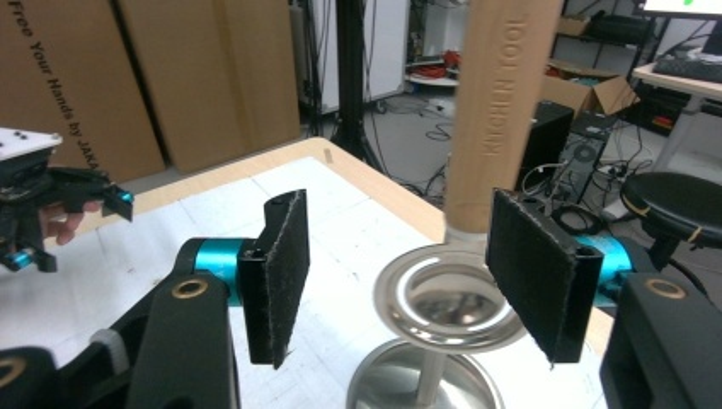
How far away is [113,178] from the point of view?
1.794 metres

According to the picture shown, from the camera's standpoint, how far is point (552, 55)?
2.870 meters

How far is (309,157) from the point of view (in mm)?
749

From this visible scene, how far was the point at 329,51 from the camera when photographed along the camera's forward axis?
6.192 ft

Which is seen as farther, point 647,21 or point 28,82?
point 647,21

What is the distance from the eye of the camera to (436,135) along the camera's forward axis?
2229 millimetres

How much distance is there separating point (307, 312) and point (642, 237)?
5.023ft

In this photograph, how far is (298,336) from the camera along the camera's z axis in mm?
407

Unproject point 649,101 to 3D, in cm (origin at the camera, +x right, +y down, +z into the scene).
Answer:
(180.3, -64.0, 229.0)

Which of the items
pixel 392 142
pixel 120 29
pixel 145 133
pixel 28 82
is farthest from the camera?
pixel 392 142

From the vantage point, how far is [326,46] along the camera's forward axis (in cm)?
166.0

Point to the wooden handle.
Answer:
[501, 109]

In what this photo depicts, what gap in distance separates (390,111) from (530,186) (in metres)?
1.166

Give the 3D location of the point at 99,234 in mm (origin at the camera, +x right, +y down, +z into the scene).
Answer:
(-397, 46, 559)

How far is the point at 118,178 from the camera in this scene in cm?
180.8

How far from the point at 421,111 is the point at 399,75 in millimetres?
334

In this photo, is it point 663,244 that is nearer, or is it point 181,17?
point 663,244

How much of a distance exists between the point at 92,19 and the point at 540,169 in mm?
2003

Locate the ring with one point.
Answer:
[446, 307]
